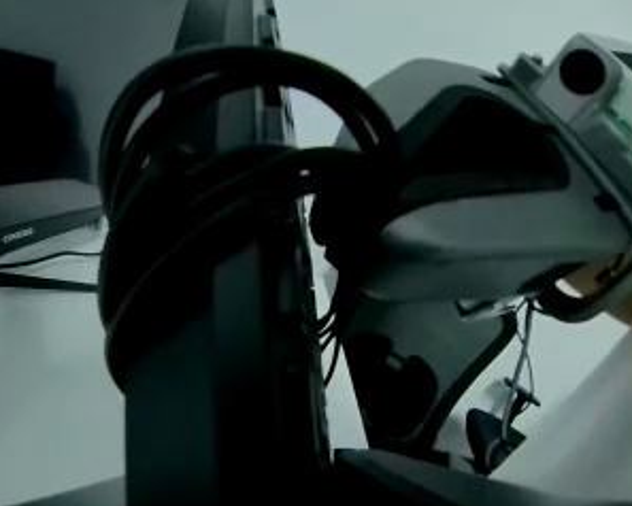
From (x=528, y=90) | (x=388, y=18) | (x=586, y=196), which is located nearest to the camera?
(x=586, y=196)

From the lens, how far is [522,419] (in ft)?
4.440

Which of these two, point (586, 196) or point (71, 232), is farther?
point (71, 232)

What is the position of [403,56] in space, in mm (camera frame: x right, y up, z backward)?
(278, 623, -934)

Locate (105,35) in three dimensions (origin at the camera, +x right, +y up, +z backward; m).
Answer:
(-0.226, 0.249, -0.282)

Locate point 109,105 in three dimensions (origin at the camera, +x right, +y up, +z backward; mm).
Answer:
(-258, 196, -350)

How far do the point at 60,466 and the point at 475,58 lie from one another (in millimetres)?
1351

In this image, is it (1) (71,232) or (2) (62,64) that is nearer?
(2) (62,64)

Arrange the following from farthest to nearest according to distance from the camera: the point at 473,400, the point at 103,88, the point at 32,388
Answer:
1. the point at 473,400
2. the point at 103,88
3. the point at 32,388

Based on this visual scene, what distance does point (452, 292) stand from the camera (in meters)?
0.070

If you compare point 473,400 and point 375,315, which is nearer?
point 375,315

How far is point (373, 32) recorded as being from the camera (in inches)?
35.68

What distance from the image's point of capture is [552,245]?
0.215 feet

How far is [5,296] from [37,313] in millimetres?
54

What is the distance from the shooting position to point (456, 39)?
3.052 feet

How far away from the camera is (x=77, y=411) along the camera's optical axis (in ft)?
0.764

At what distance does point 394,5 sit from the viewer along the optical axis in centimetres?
88.7

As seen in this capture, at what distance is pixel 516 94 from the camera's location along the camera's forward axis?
11.2cm

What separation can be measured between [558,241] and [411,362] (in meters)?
0.979

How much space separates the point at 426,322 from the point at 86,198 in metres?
0.939

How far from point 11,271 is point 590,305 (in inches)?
22.41

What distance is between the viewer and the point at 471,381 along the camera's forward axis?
33.54 inches

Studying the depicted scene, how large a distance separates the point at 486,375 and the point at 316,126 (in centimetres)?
126.1
